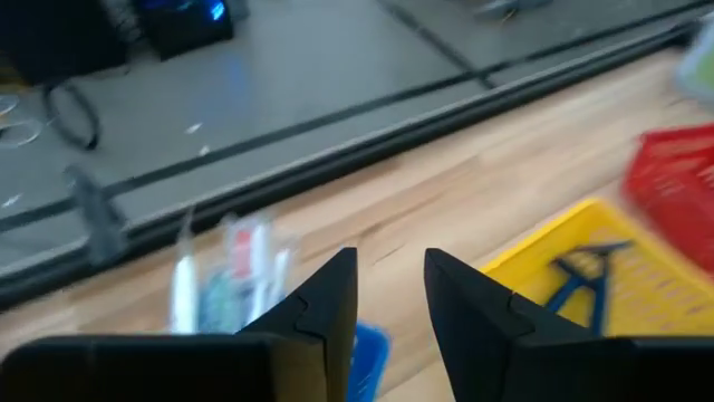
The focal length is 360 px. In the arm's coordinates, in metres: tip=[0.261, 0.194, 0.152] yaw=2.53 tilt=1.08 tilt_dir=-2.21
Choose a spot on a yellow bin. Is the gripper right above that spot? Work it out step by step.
Yellow bin: at (661, 297)
Going straight down, the gripper lands at: (370, 377)
Offset right in the image ≈ 0.204 m
Offset up in the image ≈ 0.058 m
Image right, in the arm's axes = (cos(yaw), sin(yaw)) = (cos(2.53), sin(2.53)) = (-0.819, 0.574)
Image up, in the arm's axes = (-sin(yaw), cos(yaw)) = (-0.574, -0.819)
Move = offset right * image right + offset up * image up = 0.204 * (-0.819, 0.574) + 0.058 * (-0.574, -0.819) = (-0.200, 0.070) m
Goal = tip + move = (0.261, 0.194) + (-0.200, 0.070) = (0.061, 0.264) m
Distance to move = sqrt((-0.200)^2 + 0.070^2) = 0.212 m
Lined up (within 0.02 m)? 0.212 >= 0.02, so no
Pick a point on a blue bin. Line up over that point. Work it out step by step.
Blue bin: at (370, 352)
Going straight down, the gripper lands at: (370, 377)
Offset right in the image ≈ 0.001 m
Offset up in the image ≈ 0.014 m
Image right, in the arm's axes = (cos(yaw), sin(yaw)) = (cos(2.53), sin(2.53)) = (-0.819, 0.574)
Image up, in the arm's axes = (-sin(yaw), cos(yaw)) = (-0.574, -0.819)
Move = offset right * image right + offset up * image up = 0.001 * (-0.819, 0.574) + 0.014 * (-0.574, -0.819) = (-0.009, -0.011) m
Goal = tip + move = (0.261, 0.194) + (-0.009, -0.011) = (0.252, 0.183) m
Distance to move = sqrt((-0.009)^2 + (-0.011)^2) = 0.014 m
Already lined up (within 0.02 m)? 0.014 < 0.02, so yes
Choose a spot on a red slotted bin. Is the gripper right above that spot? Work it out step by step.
Red slotted bin: at (667, 185)
Going straight down, the gripper lands at: (370, 377)
Offset right in the image ≈ 0.251 m
Offset up in the image ≈ 0.150 m
Image right, in the arm's axes = (cos(yaw), sin(yaw)) = (cos(2.53), sin(2.53)) = (-0.819, 0.574)
Image up, in the arm's axes = (-sin(yaw), cos(yaw)) = (-0.574, -0.819)
Move = offset right * image right + offset up * image up = 0.251 * (-0.819, 0.574) + 0.150 * (-0.574, -0.819) = (-0.292, 0.021) m
Goal = tip + move = (0.261, 0.194) + (-0.292, 0.021) = (-0.031, 0.215) m
Distance to move = sqrt((-0.292)^2 + 0.021^2) = 0.293 m
Lined up (within 0.02 m)? 0.293 >= 0.02, so no
